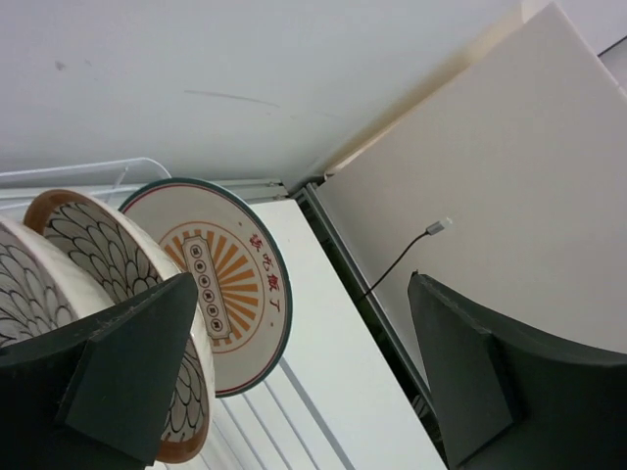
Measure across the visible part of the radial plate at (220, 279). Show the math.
Actual size ≈ 18.2 cm
Edge pixels: (172, 178), (272, 369)
Size in pixels = √((272 − 172)² + (369 − 178)²) = 216 px
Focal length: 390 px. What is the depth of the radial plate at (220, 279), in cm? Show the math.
Distance from the camera = focal length × actual size ÷ size in pixels = 390 × 18.2 ÷ 216 = 32.9 cm
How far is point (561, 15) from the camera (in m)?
0.67
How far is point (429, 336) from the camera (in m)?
0.12
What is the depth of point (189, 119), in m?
0.48
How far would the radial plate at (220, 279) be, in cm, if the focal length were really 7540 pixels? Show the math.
Distance from the camera = focal length × actual size ÷ size in pixels = 7540 × 18.2 ÷ 216 = 635.3 cm
